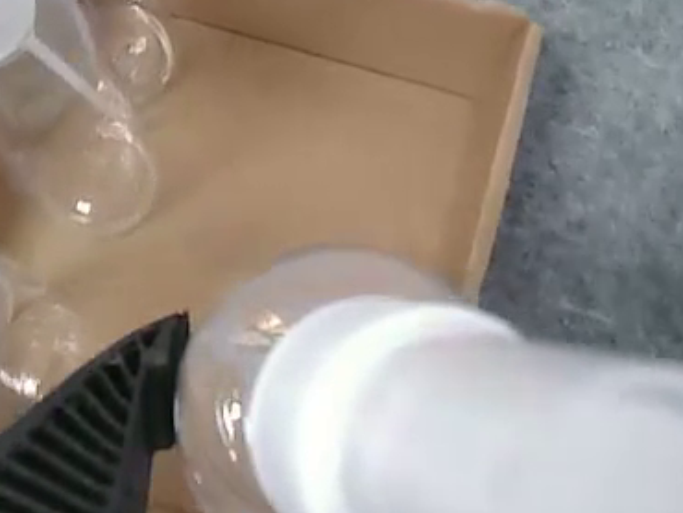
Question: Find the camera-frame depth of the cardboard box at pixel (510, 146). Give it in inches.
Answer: ~8.9 inches

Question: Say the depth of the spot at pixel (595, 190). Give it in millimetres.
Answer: ~278 millimetres

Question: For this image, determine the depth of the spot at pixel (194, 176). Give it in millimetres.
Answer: ~273 millimetres

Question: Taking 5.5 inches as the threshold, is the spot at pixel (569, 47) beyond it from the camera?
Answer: yes

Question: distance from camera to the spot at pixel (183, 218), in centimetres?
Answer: ~26.8 centimetres

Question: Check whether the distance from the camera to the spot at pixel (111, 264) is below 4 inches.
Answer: no

